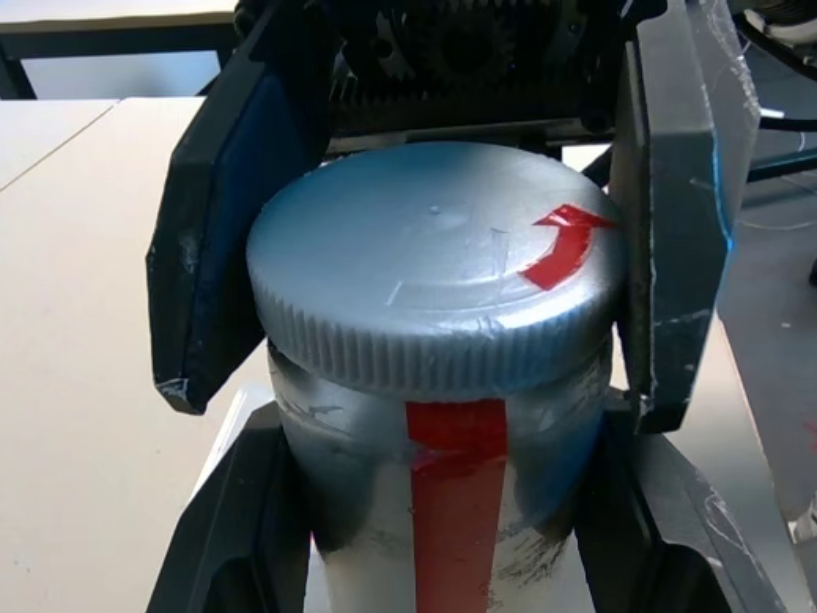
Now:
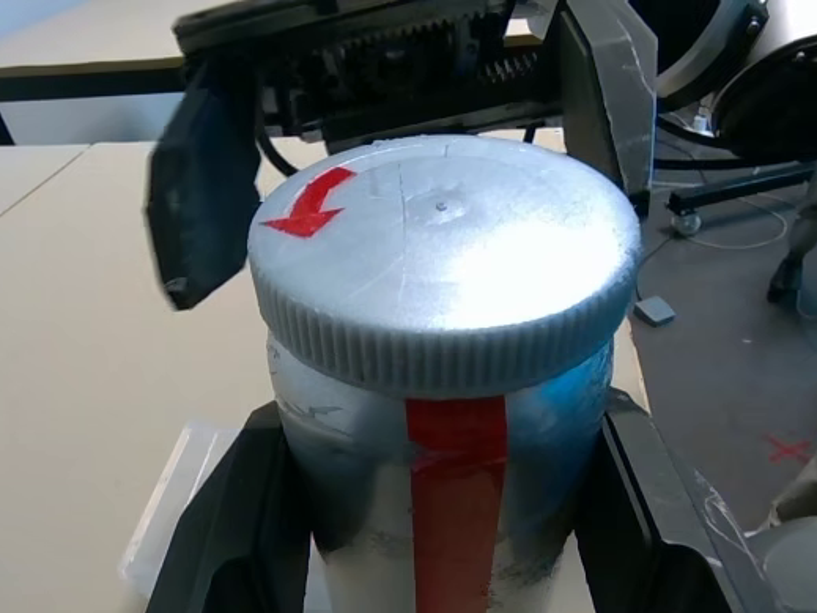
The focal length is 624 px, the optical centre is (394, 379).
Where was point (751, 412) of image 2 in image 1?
[789, 399]
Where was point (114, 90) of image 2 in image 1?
[140, 47]
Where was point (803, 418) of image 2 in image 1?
out of view
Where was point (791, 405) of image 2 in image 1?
out of view
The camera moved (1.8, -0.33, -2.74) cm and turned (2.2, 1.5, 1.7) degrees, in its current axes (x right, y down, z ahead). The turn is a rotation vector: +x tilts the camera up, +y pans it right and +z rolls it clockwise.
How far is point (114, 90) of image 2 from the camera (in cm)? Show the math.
Match in image 1: (140, 47)
Lens distortion: small
With the camera's turn undone = (140, 47) rotated by (-2.2, -1.5, -1.7) degrees = (117, 81)
Parallax in y = 81 - 90 = -9 px, too small to triangulate
Depth ≈ 120.9 cm
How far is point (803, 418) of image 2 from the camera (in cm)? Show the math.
Match in image 1: out of view, so can't triangulate
Depth ≈ 126.9 cm
